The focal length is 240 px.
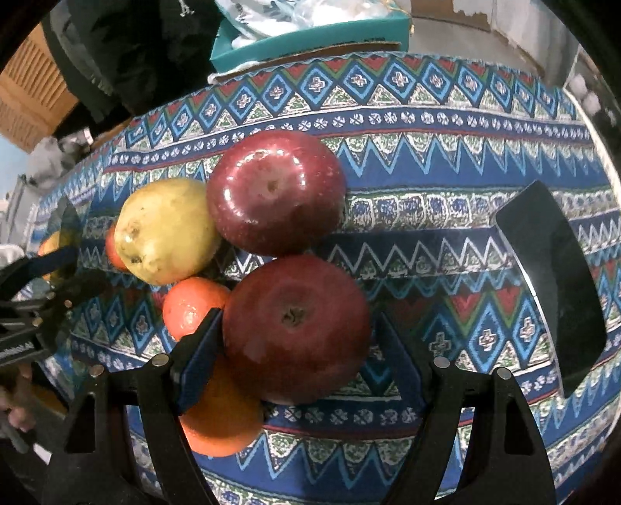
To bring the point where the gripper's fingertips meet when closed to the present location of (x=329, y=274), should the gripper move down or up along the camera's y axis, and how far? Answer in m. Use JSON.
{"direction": "up", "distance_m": 0.027}

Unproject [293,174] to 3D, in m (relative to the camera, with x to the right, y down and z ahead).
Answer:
(-0.003, -0.034, 0.103)

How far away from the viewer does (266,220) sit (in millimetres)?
107

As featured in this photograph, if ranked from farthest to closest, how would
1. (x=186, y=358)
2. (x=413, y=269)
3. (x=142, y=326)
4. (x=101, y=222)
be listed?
(x=101, y=222) > (x=142, y=326) > (x=413, y=269) > (x=186, y=358)

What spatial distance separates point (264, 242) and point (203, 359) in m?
0.060

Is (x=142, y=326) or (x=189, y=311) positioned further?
(x=142, y=326)

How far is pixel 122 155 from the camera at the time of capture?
0.200 m

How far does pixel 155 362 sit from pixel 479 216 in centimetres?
19.6

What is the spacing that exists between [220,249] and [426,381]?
15.1 cm

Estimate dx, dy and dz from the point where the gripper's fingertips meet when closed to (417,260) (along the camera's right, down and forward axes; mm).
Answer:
(71, -31, 6)

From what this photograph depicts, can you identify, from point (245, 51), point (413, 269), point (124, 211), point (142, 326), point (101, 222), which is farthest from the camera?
point (245, 51)

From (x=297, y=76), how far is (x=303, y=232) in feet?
0.532

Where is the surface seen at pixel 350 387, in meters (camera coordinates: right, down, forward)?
(0.029, 0.079, 0.121)

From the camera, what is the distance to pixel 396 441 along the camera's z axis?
0.323 ft

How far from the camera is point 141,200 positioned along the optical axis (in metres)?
0.106

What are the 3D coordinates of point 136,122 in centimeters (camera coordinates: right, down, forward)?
(-21.0, -16.5, 22.1)

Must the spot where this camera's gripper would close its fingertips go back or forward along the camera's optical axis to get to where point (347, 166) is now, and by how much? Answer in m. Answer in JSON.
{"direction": "forward", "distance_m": 0.033}

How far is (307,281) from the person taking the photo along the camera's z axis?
0.096m

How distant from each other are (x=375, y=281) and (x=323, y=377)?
72 millimetres

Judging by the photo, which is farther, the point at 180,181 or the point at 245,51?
the point at 245,51

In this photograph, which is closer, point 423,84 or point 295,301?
point 295,301

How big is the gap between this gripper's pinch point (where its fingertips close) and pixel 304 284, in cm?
4.1

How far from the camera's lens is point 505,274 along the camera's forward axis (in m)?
0.114

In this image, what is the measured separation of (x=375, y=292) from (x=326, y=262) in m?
0.049

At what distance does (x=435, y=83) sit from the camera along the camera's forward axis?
0.146 m

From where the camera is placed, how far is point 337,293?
0.311 ft

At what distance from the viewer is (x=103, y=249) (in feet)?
0.589
